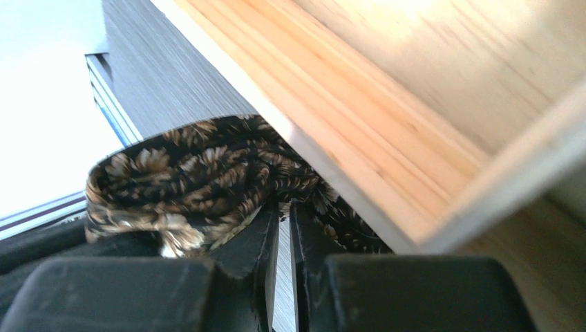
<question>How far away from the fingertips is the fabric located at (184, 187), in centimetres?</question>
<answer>about 5.5 cm</answer>
